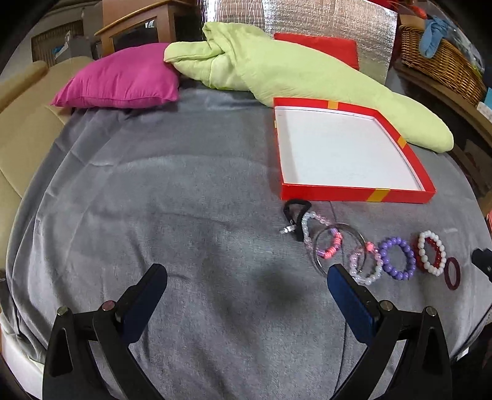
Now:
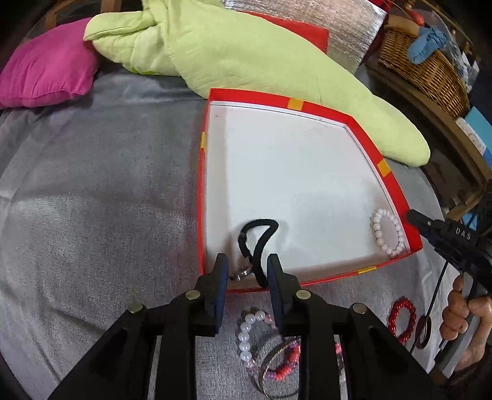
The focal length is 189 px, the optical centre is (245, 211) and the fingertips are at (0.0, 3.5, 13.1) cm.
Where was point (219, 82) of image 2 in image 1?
[277, 93]
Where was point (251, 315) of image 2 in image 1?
[307, 213]
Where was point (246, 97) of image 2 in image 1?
[299, 102]
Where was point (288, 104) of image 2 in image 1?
[328, 105]
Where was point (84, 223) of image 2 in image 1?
[196, 167]
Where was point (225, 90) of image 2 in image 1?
[284, 98]
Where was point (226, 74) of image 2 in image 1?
[281, 88]
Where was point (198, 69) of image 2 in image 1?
[261, 85]
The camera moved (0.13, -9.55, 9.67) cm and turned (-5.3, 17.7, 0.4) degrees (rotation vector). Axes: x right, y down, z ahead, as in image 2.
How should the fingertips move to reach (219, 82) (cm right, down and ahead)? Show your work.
Same point in image 1: (277, 93)
Lens distortion: too large to triangulate
Estimated depth ≈ 24.1 cm
Right of the camera ≈ -4.1 cm
Down from the camera ≈ -20.0 cm
From the fingertips = (right, down, depth) − fingertips = (-4.1, -20.0, 24.1) − (0.0, 3.5, 13.1) = (-4.1, -23.5, 11.0) cm
Between the fingers? no
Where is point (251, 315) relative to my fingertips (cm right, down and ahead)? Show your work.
Same point in image 1: (307, 213)
Lens distortion: too large to triangulate
Estimated depth ≈ 12.6 cm
Right of the camera ≈ 0.4 cm
Down from the camera ≈ 7.8 cm
From the fingertips = (right, down, depth) − fingertips = (0.4, 7.8, 12.6) − (0.0, 3.5, 13.1) = (0.4, 4.3, -0.5) cm
Between the fingers? no
